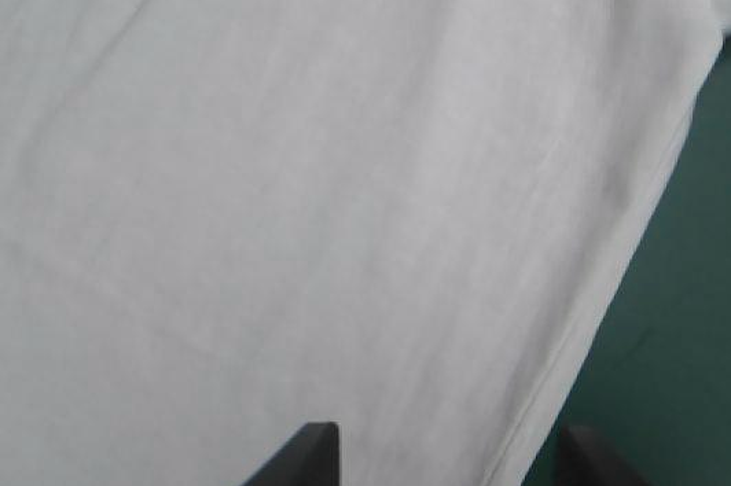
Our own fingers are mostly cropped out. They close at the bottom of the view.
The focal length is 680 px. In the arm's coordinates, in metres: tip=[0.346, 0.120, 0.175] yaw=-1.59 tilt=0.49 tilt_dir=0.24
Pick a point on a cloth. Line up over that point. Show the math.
Cloth: pixel (359, 213)
Going straight down, the gripper lands at: (478, 430)
Gap right in the picture ~ -0.040 m
Gap up in the picture ~ 0.069 m
Picture right, in the arm's axes = (cos(yaw), sin(yaw)) = (cos(-1.59), sin(-1.59)) = (-0.019, -1.000)
Picture up, in the arm's axes = (-sin(yaw), cos(yaw)) = (1.000, -0.019)
Move = gap right * picture right + gap up * picture up = -0.040 * (-0.019, -1.000) + 0.069 * (1.000, -0.019) = (0.070, 0.039) m
Goal = tip + move = (0.346, 0.120) + (0.070, 0.039) = (0.416, 0.159) m
Length of the move = sqrt(0.070**2 + 0.039**2) = 0.080 m
Lined up before the move (within 0.02 m)? 0.080 >= 0.02, so no
